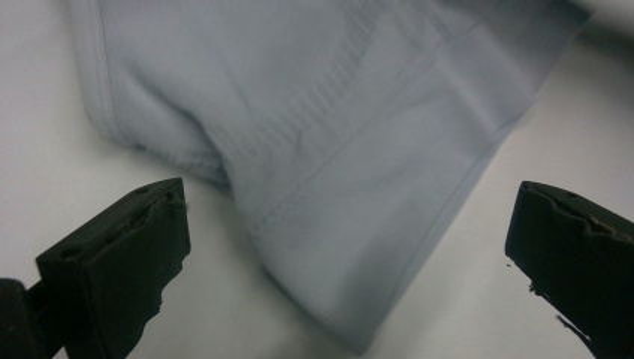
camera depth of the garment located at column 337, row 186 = 139 millimetres
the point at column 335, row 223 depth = 134 millimetres
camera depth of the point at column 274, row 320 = 126 millimetres
